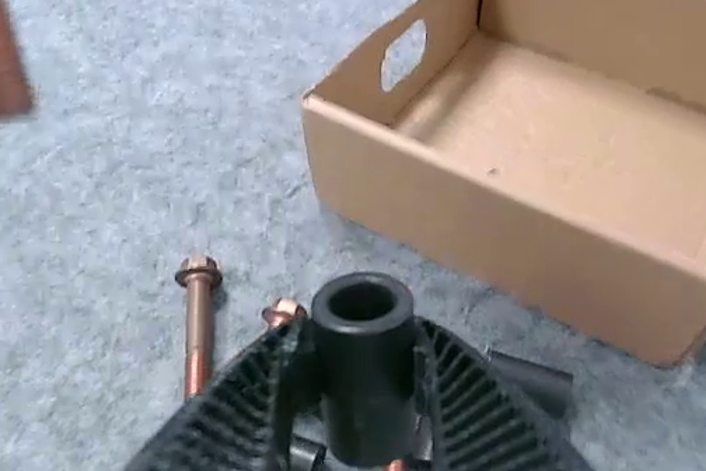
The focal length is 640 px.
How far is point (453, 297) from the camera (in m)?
0.289
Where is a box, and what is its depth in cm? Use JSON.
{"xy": [510, 239], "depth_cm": 26.1}
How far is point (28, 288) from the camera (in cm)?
30.5
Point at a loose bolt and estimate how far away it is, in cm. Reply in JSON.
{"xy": [195, 323], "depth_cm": 27.8}
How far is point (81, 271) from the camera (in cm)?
31.0
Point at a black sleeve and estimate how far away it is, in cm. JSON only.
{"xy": [363, 344], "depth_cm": 12.2}
